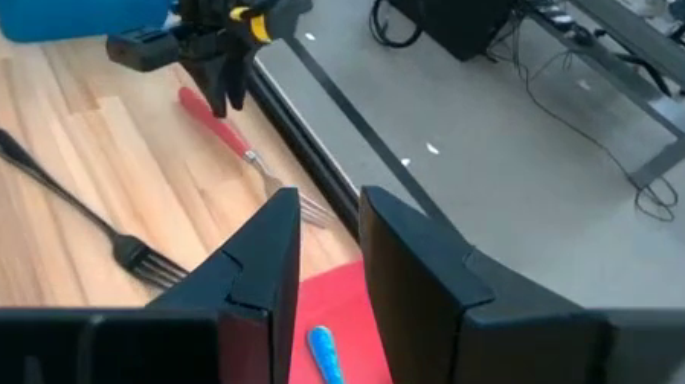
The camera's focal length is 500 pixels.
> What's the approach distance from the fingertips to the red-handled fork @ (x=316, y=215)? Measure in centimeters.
29.9 centimeters
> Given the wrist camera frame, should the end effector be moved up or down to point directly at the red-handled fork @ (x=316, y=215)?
down
